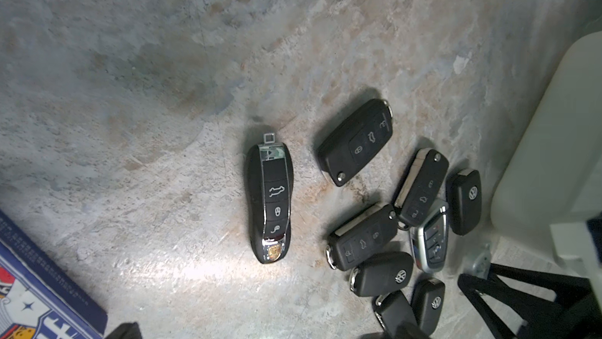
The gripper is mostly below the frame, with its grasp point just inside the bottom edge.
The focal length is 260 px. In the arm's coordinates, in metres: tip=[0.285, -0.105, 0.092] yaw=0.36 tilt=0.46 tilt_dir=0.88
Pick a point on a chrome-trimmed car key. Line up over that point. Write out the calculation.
Chrome-trimmed car key: pixel (270, 176)
Where the gripper would land: (214, 238)
Error right in the picture ≈ 0.032 m
Error up in the picture ≈ 0.039 m
Picture right, in the arm's axes = (cos(yaw), sin(yaw)) = (cos(0.36), sin(0.36)) = (0.936, 0.352)
Picture up, in the arm's axes = (-sin(yaw), cos(yaw)) = (-0.352, 0.936)
Move = error right × picture right + error up × picture up = 0.032 × (0.936, 0.352) + 0.039 × (-0.352, 0.936) = (0.016, 0.048) m
Target = tip + move = (0.285, -0.105) + (0.016, 0.048) = (0.301, -0.057) m
Distance to move = √(0.016² + 0.048²) = 0.051 m
Lined up to begin with (within 0.02 m)? 0.051 ≥ 0.02, so no
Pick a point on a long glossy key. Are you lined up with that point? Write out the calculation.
Long glossy key: pixel (429, 168)
Where the gripper would land: (214, 238)
Error right in the picture ≈ 0.178 m
Error up in the picture ≈ 0.031 m
Picture right, in the arm's axes = (cos(yaw), sin(yaw)) = (cos(0.36), sin(0.36)) = (0.936, 0.352)
Picture up, in the arm's axes = (-sin(yaw), cos(yaw)) = (-0.352, 0.936)
Move = error right × picture right + error up × picture up = 0.178 × (0.936, 0.352) + 0.031 × (-0.352, 0.936) = (0.156, 0.092) m
Target = tip + move = (0.285, -0.105) + (0.156, 0.092) = (0.441, -0.013) m
Distance to move = √(0.156² + 0.092²) = 0.181 m
Lined up (within 0.02 m)? 0.181 ≥ 0.02, so no
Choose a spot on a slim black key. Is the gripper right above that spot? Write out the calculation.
Slim black key: pixel (362, 134)
Where the gripper would land: (214, 238)
Error right in the picture ≈ 0.101 m
Error up in the picture ≈ 0.060 m
Picture right, in the arm's axes = (cos(yaw), sin(yaw)) = (cos(0.36), sin(0.36)) = (0.936, 0.352)
Picture up, in the arm's axes = (-sin(yaw), cos(yaw)) = (-0.352, 0.936)
Move = error right × picture right + error up × picture up = 0.101 × (0.936, 0.352) + 0.060 × (-0.352, 0.936) = (0.073, 0.092) m
Target = tip + move = (0.285, -0.105) + (0.073, 0.092) = (0.358, -0.013) m
Distance to move = √(0.073² + 0.092²) = 0.117 m
Lined up (within 0.02 m)? 0.117 ≥ 0.02, so no
